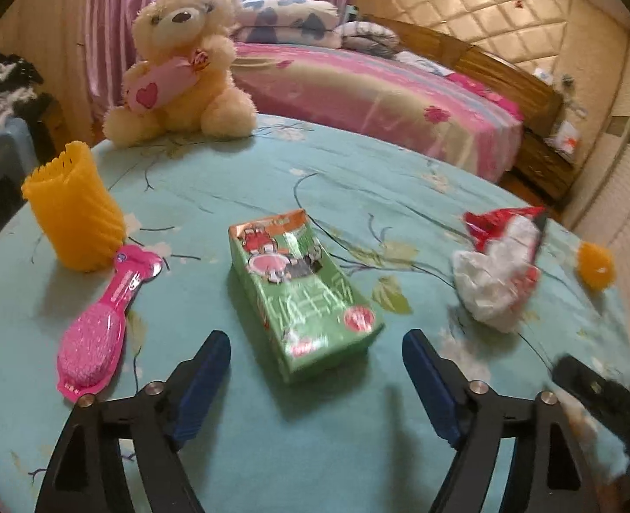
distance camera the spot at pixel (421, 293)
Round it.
~18cm
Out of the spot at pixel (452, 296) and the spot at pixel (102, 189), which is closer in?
the spot at pixel (102, 189)
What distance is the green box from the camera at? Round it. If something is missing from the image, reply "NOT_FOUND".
~14cm
